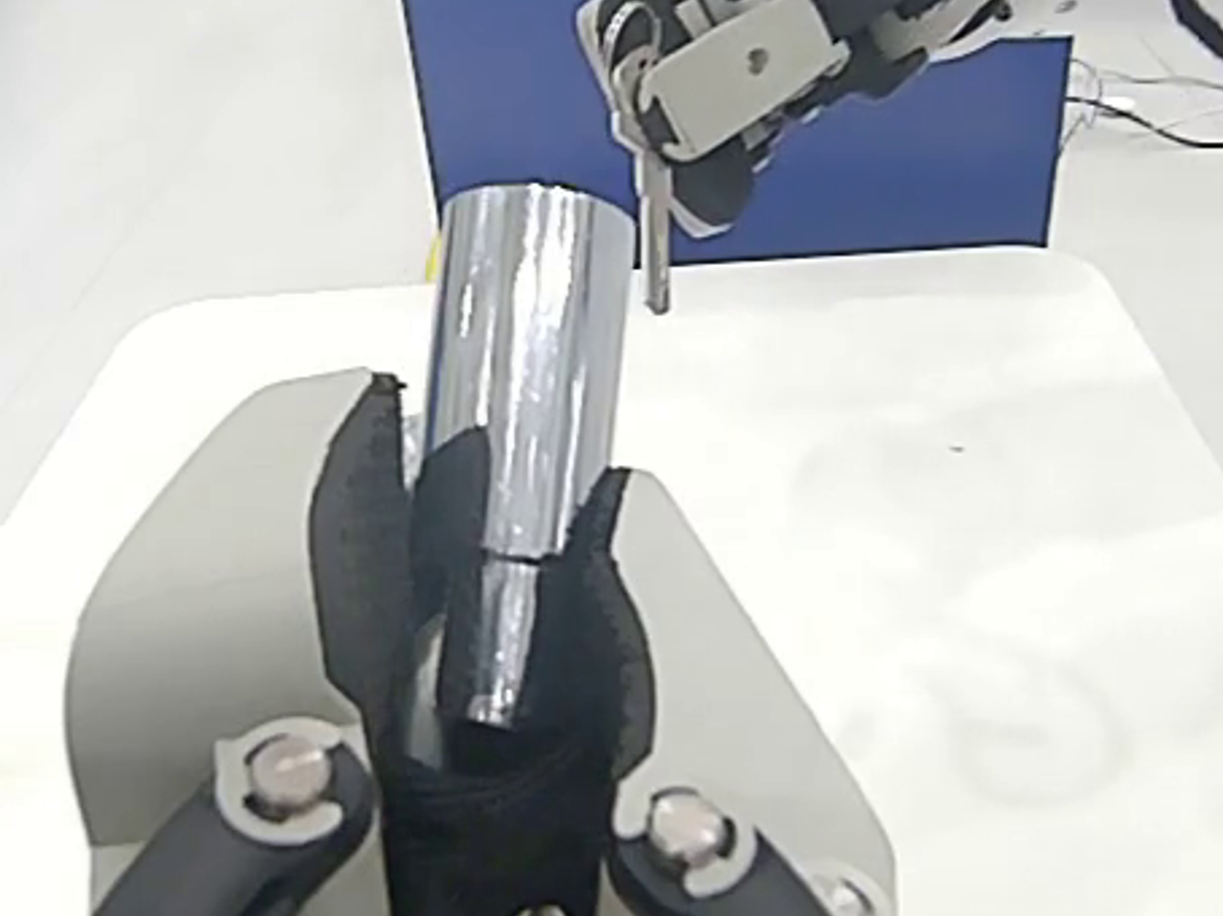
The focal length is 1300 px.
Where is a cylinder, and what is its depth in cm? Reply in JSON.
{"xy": [534, 281], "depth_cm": 13.2}
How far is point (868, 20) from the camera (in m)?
0.289
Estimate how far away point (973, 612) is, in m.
0.529
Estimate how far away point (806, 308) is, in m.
0.741
